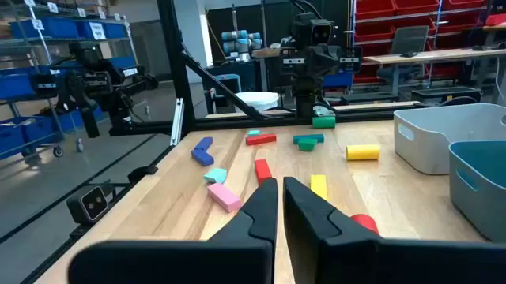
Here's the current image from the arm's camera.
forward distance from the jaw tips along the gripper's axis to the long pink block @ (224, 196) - 0.256 metres.
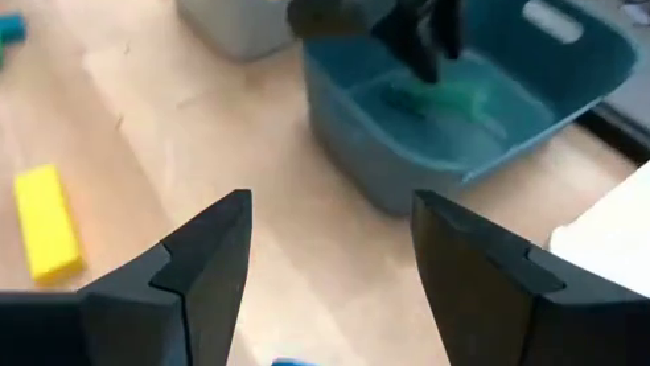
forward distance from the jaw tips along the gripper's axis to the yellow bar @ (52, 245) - 0.107 metres.
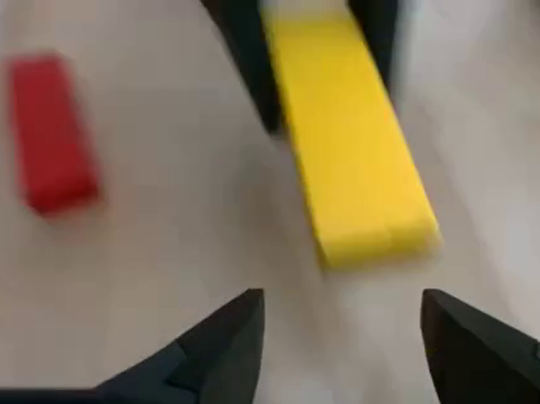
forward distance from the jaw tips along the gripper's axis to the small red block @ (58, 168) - 0.052 metres.
